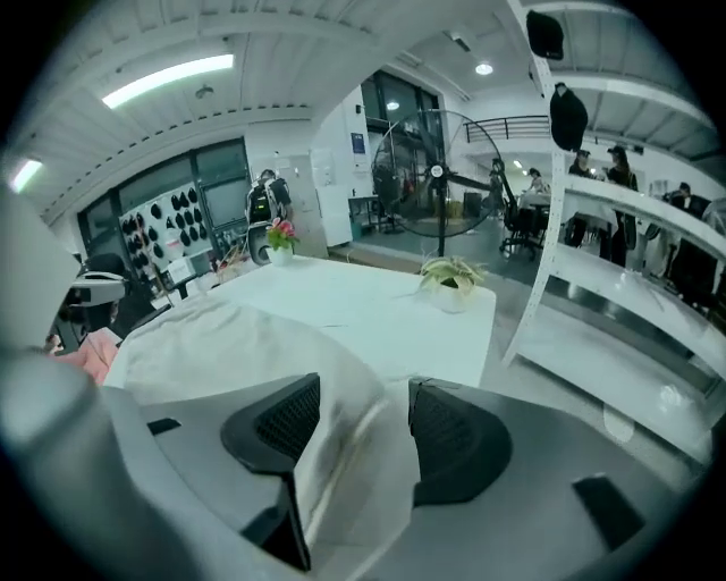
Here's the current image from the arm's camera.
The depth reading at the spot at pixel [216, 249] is 7.8 ft.
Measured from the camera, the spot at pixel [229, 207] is 7.6 ft away.
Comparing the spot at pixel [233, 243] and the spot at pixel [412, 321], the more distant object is the spot at pixel [233, 243].
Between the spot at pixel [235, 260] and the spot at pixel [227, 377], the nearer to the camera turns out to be the spot at pixel [227, 377].
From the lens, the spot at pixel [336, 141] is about 8.5 ft away.
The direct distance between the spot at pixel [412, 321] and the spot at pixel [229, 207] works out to 11.6 ft.
